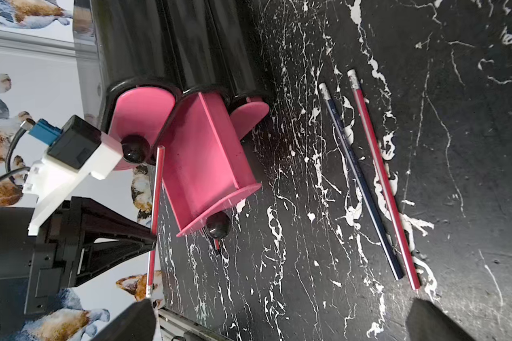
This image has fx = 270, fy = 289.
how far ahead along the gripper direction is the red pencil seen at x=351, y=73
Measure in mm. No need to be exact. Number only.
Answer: 202
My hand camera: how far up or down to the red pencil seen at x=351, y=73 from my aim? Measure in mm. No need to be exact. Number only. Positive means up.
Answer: +42
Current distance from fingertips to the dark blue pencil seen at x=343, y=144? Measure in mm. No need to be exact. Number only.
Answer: 194
